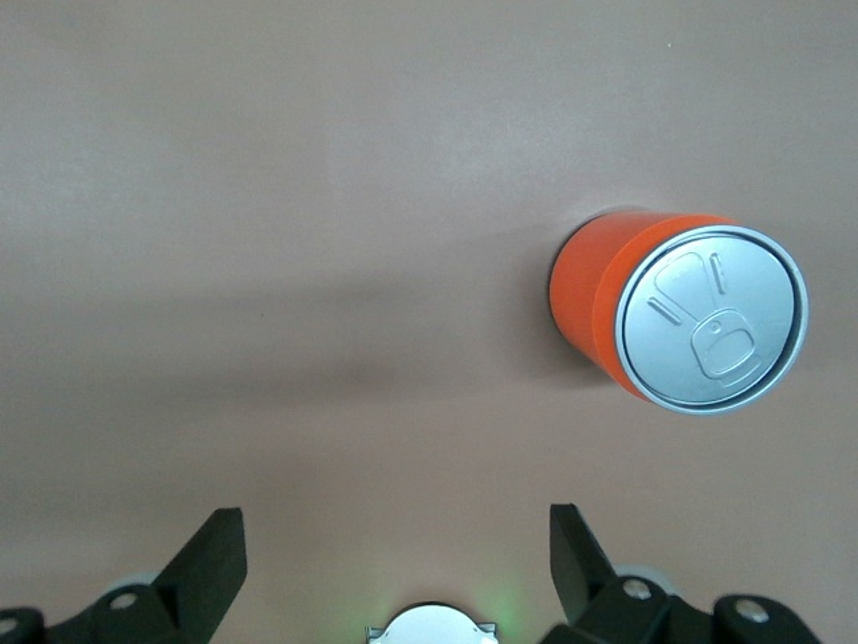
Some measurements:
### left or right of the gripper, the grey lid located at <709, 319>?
To line up with the grey lid located at <709, 319>, the gripper must shift right.

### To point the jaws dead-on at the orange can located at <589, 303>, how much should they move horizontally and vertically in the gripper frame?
The gripper is lined up with the orange can located at <589, 303> once it moves 16.2 centimetres to the right and 4.1 centimetres up.

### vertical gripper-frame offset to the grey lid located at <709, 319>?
The tool-frame vertical offset from the gripper line to the grey lid located at <709, 319> comes out to 3.1 centimetres up.

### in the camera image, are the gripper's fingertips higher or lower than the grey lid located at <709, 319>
In the camera image, the gripper's fingertips appear lower than the grey lid located at <709, 319>.

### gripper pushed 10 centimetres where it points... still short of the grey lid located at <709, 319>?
Yes.

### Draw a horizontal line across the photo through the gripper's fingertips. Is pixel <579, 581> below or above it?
Pixel <579, 581> appears below the gripper's fingertips in the photo.

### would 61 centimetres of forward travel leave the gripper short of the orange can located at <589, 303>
No.

